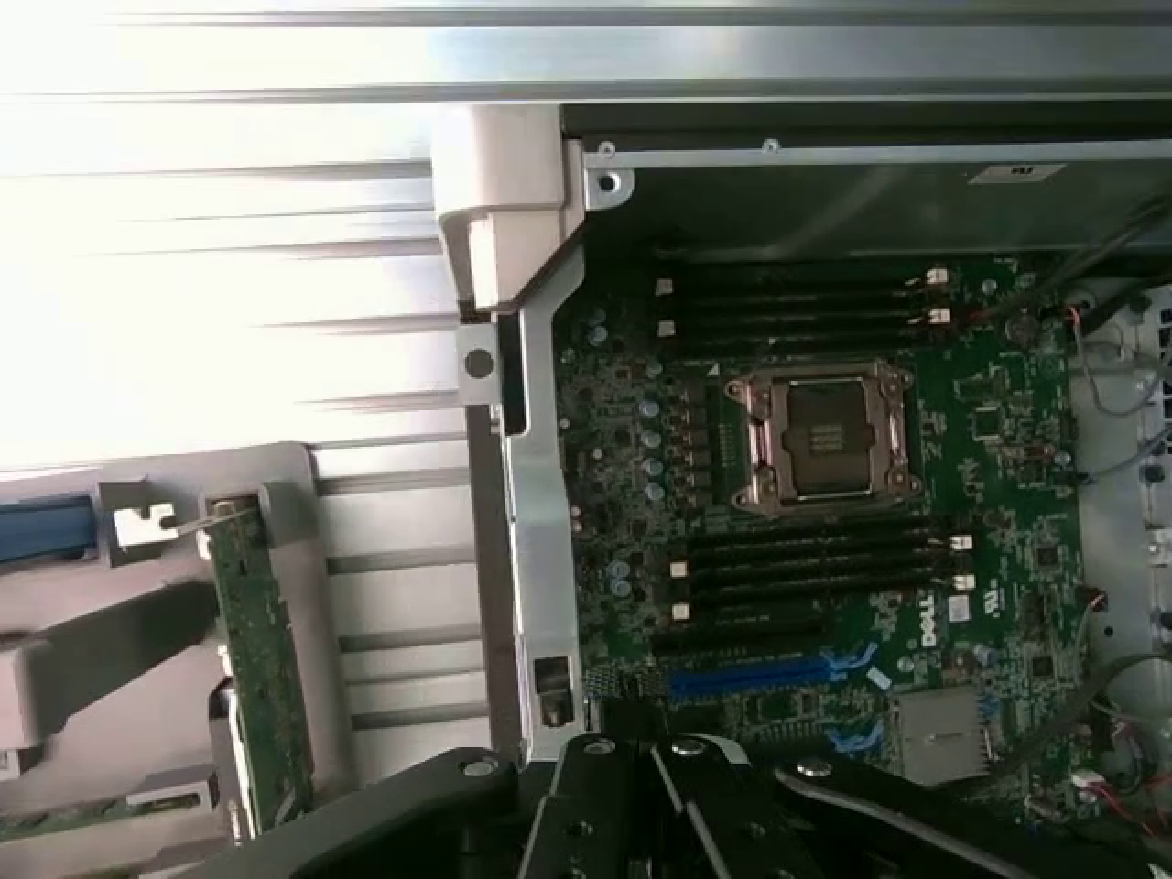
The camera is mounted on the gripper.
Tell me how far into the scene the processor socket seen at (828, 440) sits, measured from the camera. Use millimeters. 369 millimeters
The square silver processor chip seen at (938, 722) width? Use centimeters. 4.3 centimeters
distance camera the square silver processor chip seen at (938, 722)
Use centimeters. 36.9 centimeters
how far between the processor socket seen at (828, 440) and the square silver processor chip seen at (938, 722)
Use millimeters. 157 millimeters
